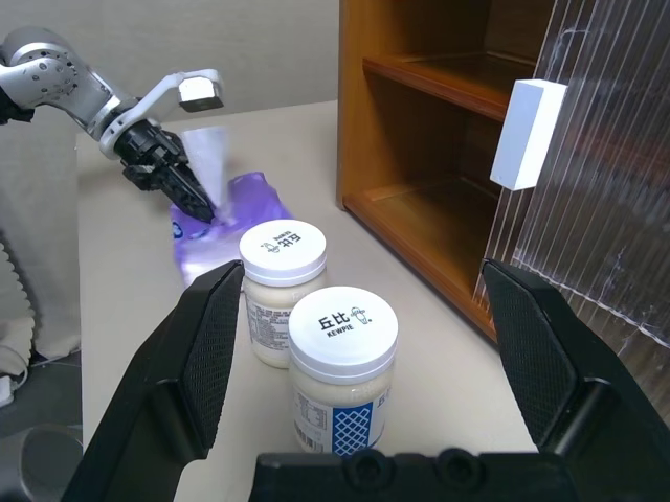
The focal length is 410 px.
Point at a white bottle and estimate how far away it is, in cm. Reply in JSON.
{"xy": [342, 328], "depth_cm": 20.7}
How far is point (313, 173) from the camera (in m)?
0.536
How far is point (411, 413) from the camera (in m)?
0.265
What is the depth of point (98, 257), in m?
0.401
